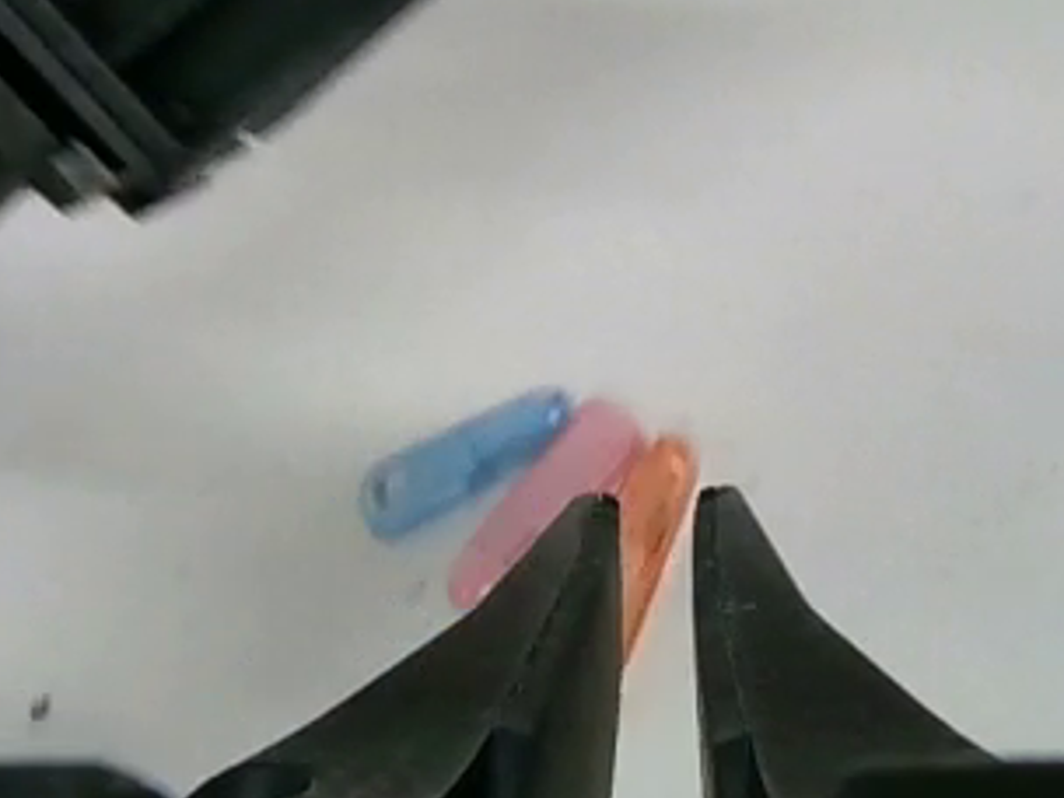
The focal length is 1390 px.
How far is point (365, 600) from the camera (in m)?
0.49
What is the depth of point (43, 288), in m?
0.63
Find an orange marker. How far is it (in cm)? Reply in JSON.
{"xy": [656, 488], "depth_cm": 45.7}
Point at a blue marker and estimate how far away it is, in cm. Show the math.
Position in the image: (456, 467)
Edge pixels: (360, 512), (573, 406)
Size in pixels = √((573 - 360)² + (512 - 406)²) = 238 px
Physical size ≈ 8.6 cm
Distance = focal length × physical size / size in pixels = 1390 × 8.6 / 238 = 50.2 cm
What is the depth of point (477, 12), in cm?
58.9
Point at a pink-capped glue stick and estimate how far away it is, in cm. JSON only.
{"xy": [603, 435], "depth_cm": 47.0}
